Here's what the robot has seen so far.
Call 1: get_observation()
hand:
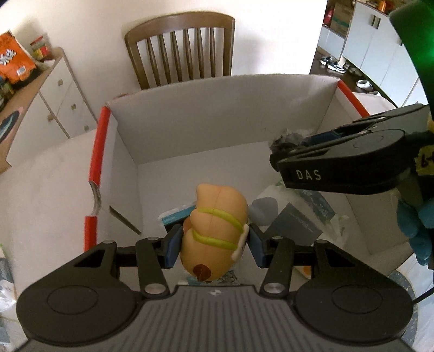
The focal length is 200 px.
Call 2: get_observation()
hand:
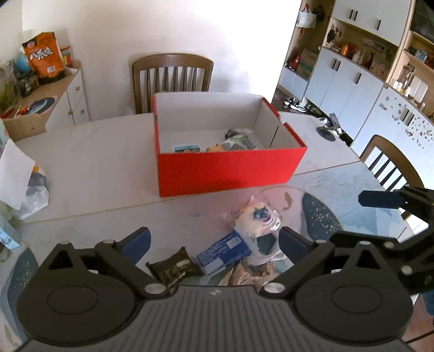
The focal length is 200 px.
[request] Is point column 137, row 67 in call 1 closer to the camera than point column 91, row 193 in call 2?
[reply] nope
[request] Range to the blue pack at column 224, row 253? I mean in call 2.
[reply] 283 mm
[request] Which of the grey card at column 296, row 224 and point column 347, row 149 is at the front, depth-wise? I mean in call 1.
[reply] point column 347, row 149
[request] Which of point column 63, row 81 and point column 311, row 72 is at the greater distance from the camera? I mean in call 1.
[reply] point column 311, row 72
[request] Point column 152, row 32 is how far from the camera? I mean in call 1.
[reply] 627 mm
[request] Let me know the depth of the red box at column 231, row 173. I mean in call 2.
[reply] 360 mm
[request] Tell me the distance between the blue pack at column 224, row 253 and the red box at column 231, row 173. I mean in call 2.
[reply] 142 mm
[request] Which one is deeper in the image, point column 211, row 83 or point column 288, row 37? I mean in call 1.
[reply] point column 288, row 37
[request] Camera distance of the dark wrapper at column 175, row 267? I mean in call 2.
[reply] 255 mm
